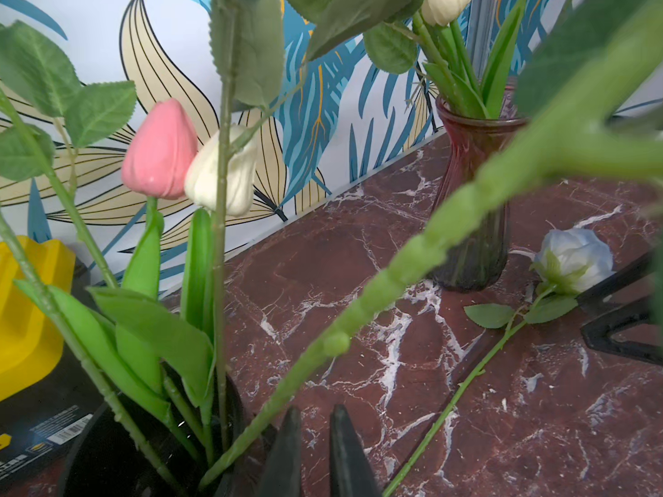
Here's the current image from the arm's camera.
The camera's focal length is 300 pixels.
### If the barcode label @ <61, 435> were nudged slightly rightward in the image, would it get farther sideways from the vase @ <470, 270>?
no

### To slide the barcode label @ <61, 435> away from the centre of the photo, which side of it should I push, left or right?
right

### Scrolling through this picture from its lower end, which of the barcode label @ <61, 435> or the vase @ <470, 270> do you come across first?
the barcode label

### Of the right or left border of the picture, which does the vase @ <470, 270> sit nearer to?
right

